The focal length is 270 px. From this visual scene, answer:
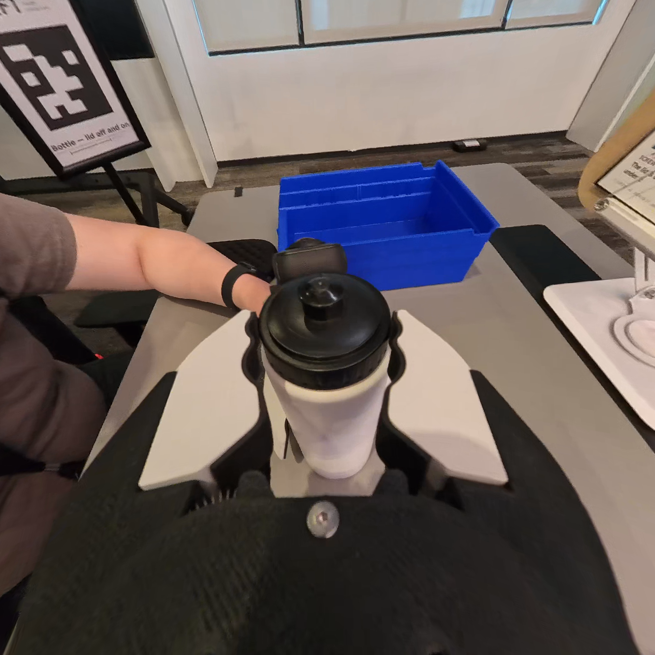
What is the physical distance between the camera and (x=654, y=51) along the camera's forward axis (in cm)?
195.4

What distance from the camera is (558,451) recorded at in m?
0.275

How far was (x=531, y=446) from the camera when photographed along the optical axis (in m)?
0.068

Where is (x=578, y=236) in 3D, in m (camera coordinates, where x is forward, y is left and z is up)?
(0.489, -0.447, 0.162)

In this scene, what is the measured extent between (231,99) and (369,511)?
3.024 metres

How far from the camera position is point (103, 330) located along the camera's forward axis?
4.559 feet

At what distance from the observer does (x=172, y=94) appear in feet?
6.246

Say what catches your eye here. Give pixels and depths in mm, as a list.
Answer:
- grey worktop (461, 319): 388 mm
- bottle (329, 421): 154 mm
- black screw lid (324, 329): 125 mm

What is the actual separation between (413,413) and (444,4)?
3190 mm

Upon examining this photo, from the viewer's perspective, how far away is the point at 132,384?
0.352m

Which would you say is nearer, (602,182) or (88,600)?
(88,600)

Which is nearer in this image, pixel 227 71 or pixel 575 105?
pixel 227 71

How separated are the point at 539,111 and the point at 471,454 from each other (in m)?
3.689

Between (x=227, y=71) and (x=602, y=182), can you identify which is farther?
(x=227, y=71)

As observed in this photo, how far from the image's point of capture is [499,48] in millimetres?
2174

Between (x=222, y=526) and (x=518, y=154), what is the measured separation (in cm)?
338.4

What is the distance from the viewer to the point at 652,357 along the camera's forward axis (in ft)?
1.060

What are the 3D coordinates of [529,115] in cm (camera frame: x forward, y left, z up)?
(252.3, -185.6, 194.7)
